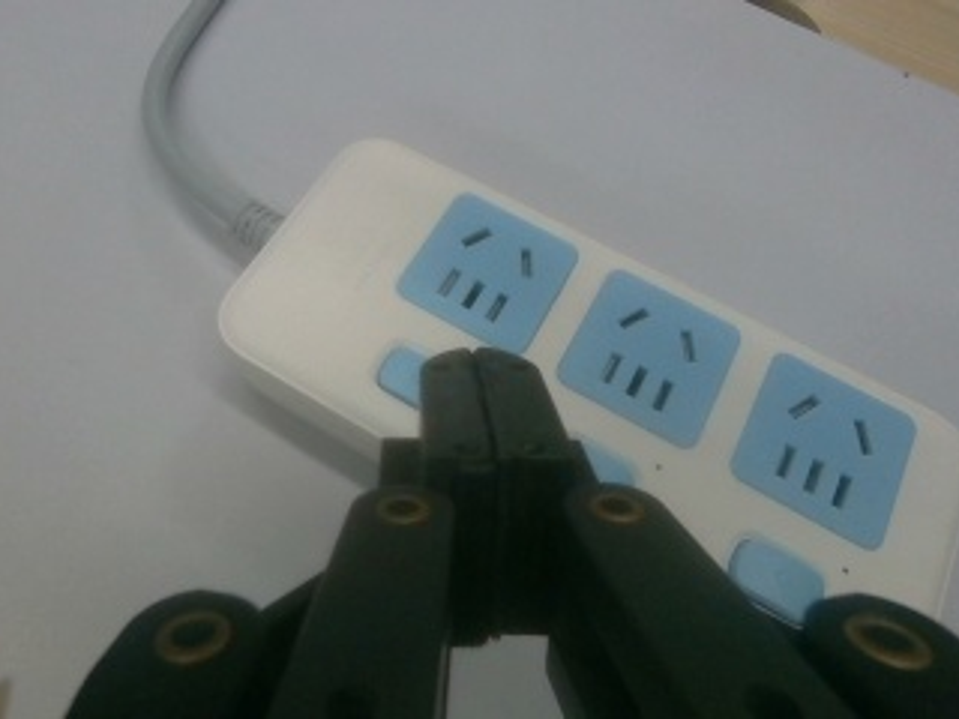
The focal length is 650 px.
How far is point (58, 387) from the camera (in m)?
0.173
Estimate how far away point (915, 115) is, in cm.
22.0
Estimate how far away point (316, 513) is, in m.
0.163
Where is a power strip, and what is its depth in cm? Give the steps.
Location: (810, 471)
Endpoints: (272, 243), (944, 579)
Size in pixels = √((944 − 272)² + (579 − 243)²) = 751 px
Physical size ≈ 16.4 cm
Depth = focal length × physical size / size in pixels = 650 × 16.4 / 751 = 14.2 cm
